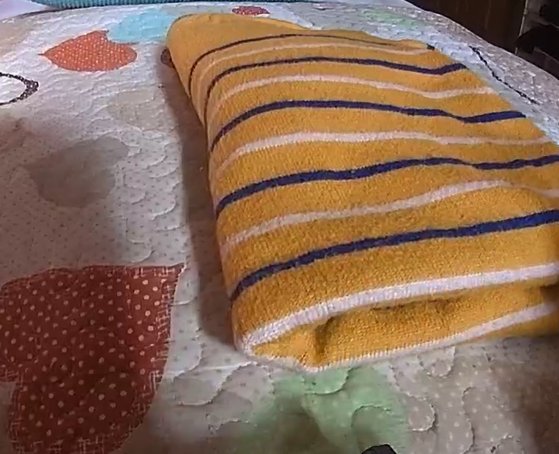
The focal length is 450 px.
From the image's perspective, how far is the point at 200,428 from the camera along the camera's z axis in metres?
0.133

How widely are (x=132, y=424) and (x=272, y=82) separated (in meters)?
0.163

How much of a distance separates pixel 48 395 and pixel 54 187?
0.132m

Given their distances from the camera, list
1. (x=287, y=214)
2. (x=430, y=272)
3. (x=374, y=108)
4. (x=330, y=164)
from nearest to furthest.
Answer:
(x=430, y=272) < (x=287, y=214) < (x=330, y=164) < (x=374, y=108)

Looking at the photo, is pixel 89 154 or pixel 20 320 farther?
pixel 89 154

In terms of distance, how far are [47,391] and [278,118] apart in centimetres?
14.5

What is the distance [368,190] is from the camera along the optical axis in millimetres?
177

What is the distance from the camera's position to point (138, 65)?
1.243 feet

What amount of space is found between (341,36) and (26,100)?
0.252 meters

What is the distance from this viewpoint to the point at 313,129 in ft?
0.633

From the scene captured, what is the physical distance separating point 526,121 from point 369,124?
110 millimetres

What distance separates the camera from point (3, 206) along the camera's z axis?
0.697ft

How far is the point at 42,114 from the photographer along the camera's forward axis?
0.989 feet

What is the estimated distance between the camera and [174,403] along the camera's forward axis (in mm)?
139

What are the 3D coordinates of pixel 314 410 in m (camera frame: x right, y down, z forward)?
(0.014, 0.061, 0.144)

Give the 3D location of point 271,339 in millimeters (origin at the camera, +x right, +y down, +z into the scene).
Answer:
(-2, 34, 137)

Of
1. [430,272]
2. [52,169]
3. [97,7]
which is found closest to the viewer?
[430,272]

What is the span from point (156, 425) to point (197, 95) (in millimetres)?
186

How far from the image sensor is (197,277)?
18.5cm

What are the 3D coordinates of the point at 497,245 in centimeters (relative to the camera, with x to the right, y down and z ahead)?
(8.4, 0.3, 15.8)

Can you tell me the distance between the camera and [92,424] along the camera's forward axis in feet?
0.420

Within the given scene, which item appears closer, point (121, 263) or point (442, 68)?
point (121, 263)

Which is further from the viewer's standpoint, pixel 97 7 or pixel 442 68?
pixel 97 7
